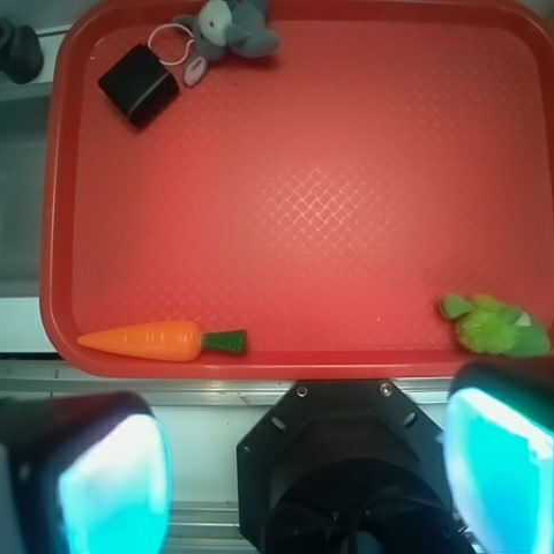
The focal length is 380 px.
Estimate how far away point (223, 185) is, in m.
0.289
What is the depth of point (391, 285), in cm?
28.8
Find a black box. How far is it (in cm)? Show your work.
Pixel: (140, 84)
Edges: (118, 61), (162, 109)
Apparent size = √((162 − 118)² + (109 − 61)²) = 65 px
Actual size ≈ 4.7 cm
Distance = focal length × actual size / apparent size = 380 × 4.7 / 65 = 27.5 cm
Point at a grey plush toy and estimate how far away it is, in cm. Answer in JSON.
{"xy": [236, 25], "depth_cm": 26.1}
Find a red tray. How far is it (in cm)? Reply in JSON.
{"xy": [330, 196], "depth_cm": 29.1}
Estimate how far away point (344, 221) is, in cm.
29.0
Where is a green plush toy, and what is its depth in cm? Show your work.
Pixel: (494, 327)
Edges: (455, 322), (546, 329)
Apparent size = √((546 − 455)² + (329 − 322)²) = 91 px
Actual size ≈ 6.4 cm
Distance = focal length × actual size / apparent size = 380 × 6.4 / 91 = 26.7 cm
